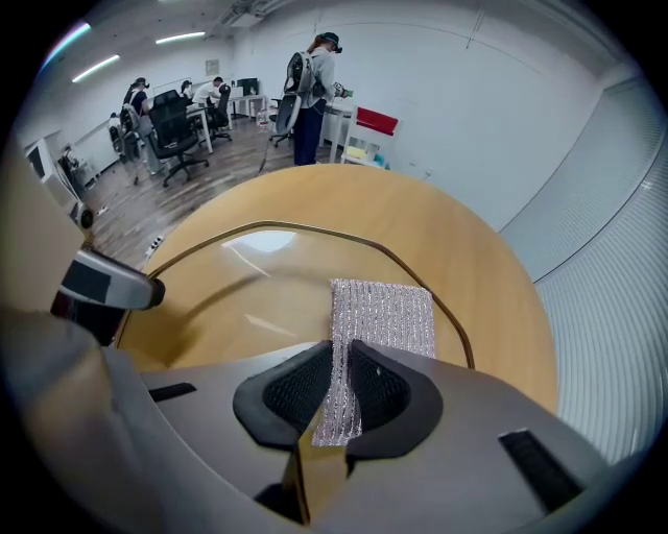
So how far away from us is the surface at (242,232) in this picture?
20.2 centimeters

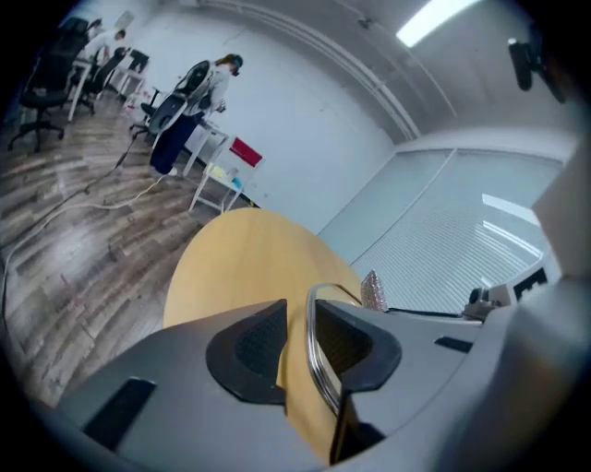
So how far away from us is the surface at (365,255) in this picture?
122.1 centimeters

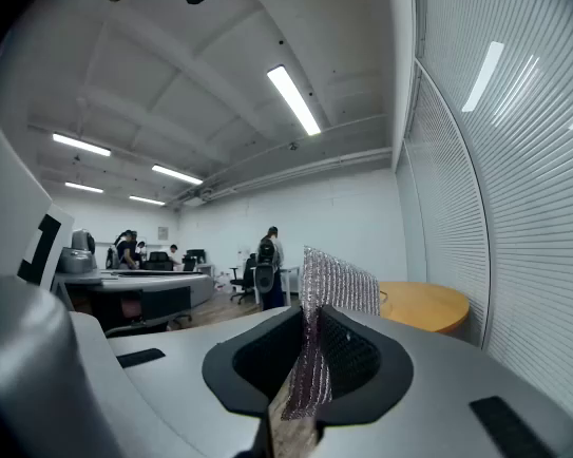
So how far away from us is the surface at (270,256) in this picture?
246.3 centimeters

